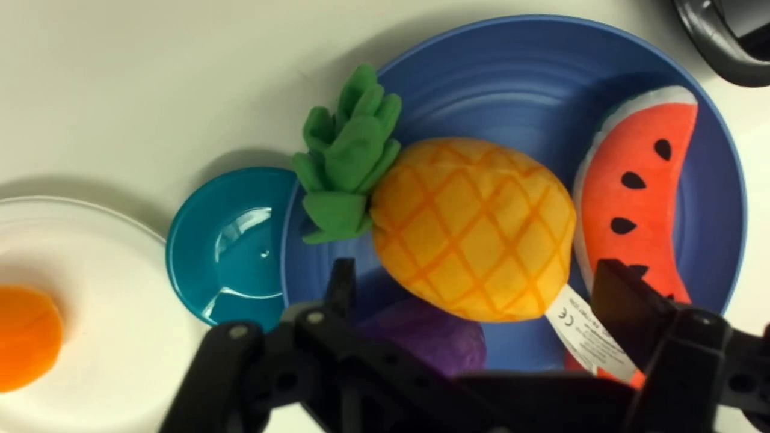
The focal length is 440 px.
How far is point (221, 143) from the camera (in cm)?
24.0
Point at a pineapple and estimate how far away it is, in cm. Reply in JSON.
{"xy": [474, 229], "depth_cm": 17.5}
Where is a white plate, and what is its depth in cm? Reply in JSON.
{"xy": [120, 336], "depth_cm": 26.3}
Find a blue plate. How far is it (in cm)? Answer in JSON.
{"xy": [512, 77], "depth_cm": 22.3}
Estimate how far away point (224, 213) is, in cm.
23.3
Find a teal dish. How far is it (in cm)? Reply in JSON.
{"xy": [231, 252], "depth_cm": 24.3}
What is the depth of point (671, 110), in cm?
20.4
